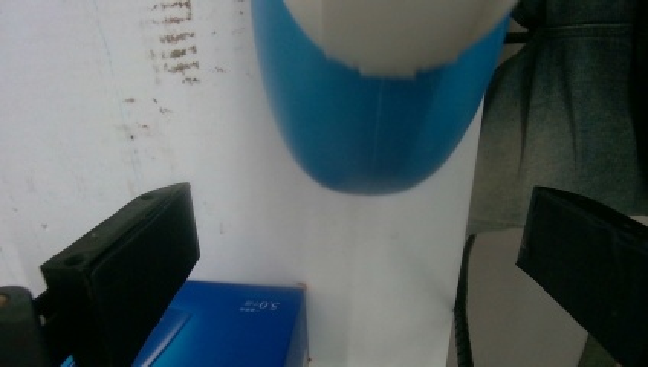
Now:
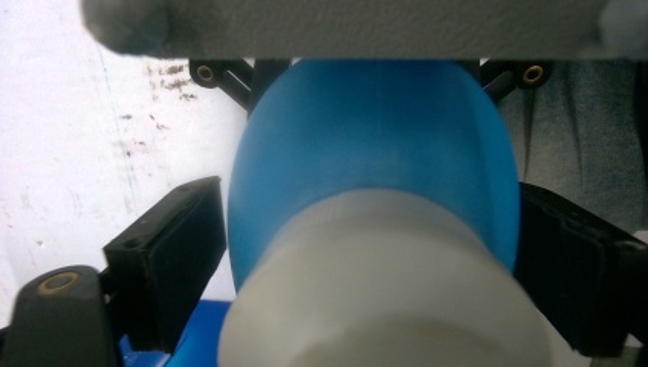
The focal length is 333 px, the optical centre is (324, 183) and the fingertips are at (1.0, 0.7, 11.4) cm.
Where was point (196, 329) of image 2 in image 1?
[197, 308]
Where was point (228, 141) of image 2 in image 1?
[231, 125]
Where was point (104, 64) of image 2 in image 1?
[107, 48]
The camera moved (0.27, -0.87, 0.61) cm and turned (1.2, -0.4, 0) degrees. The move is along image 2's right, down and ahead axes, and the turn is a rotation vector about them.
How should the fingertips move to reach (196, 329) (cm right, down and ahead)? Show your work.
In image 1: (197, 308)
Lens distortion: small
Without the rotation = (197, 308) rotated by (-1.2, 0.4, 0) degrees = (199, 316)
Parallax in y = 316 − 329 = -13 px
Pixels from centre = 316 − 183 = 133 px
Depth = (focal length × move down − pixels from centre × move ahead) ÷ parallax = (333 × (-0.87) − 133 × 0.61) ÷ (-13) = (-289.71 − 81.13) ÷ (-13) = -370.84 ÷ (-13) = 28.5 cm
Right of the camera ≈ -11.1 cm
Down from the camera ≈ 12.6 cm
From the fingertips = (right, down, depth) − fingertips = (-11.1, 12.6, 28.5) − (1.0, 0.7, 11.4) = (-12.1, 11.9, 17.1) cm
Would the fingertips close on that exact spot? no
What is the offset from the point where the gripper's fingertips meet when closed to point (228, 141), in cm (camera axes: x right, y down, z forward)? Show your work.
In image 1: (231, 125)
Lens distortion: small
Without the rotation = (231, 125) rotated by (-1.2, 0.4, 0) degrees = (234, 132)
Parallax in y = 132 − 141 = -9 px, too small to triangulate
Estimated depth ≈ 27.3 cm
Right of the camera = (x − centre x) × depth ÷ focal length = (228 − 324) × 27.3 ÷ 333 = -7.9 cm
Down from the camera = (y − centre y) × depth ÷ focal length = (141 − 183) × 27.3 ÷ 333 = -3.4 cm
From the fingertips = (right, down, depth) − fingertips = (-7.9, -3.4, 27.3) − (1.0, 0.7, 11.4) = (-8.9, -4.1, 15.9) cm
Would the fingertips close on that exact spot? no
